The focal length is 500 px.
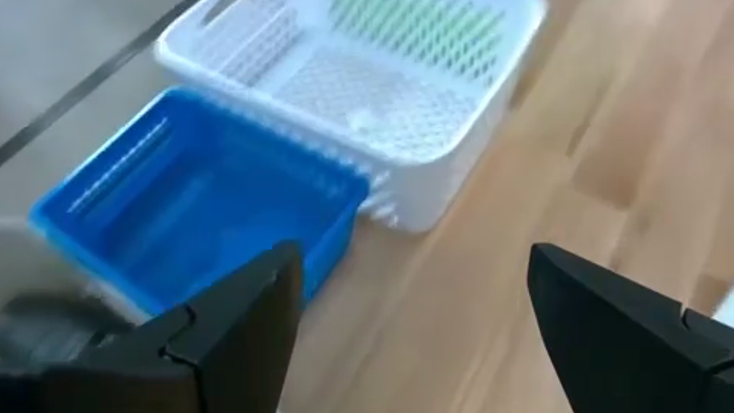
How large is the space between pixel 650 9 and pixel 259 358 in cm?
43.8

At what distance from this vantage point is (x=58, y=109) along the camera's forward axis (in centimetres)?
165.0

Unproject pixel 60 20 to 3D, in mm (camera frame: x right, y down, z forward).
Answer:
(-1217, -738, 1932)

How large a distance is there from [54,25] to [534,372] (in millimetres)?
2267

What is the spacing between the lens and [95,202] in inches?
11.40

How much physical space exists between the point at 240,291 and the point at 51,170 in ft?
5.61

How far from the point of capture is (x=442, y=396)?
251mm

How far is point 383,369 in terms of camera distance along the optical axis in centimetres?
26.1

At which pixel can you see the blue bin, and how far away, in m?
(194, 205), 0.324 m

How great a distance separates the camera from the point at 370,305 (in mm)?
281

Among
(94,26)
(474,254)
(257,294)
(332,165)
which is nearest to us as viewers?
(257,294)

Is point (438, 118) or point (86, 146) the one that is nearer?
point (438, 118)

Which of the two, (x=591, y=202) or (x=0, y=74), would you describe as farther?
(x=0, y=74)

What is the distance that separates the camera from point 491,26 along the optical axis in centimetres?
31.1

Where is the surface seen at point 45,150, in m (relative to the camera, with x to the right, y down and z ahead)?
(-1.015, -0.177, 1.554)

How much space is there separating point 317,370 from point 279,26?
248mm

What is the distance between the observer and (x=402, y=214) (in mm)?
282

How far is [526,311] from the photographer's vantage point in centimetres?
27.0
